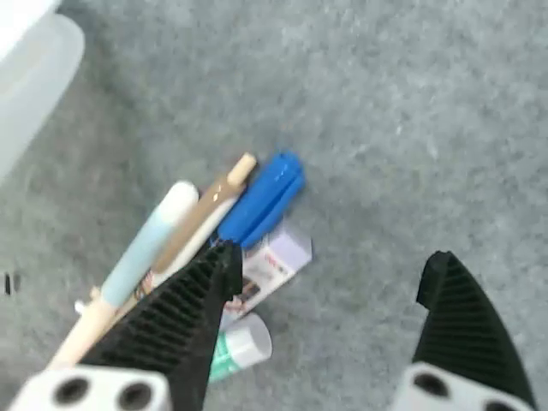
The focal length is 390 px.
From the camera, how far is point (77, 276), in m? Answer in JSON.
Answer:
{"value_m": 0.170}
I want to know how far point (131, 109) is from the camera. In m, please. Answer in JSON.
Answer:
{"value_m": 0.139}
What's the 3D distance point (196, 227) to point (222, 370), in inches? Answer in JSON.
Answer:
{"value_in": 2.5}
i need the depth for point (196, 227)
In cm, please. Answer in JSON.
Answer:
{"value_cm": 14.6}
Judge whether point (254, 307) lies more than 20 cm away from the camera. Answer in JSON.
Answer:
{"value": false}
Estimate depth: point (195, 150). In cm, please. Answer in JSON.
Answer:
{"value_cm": 14.4}
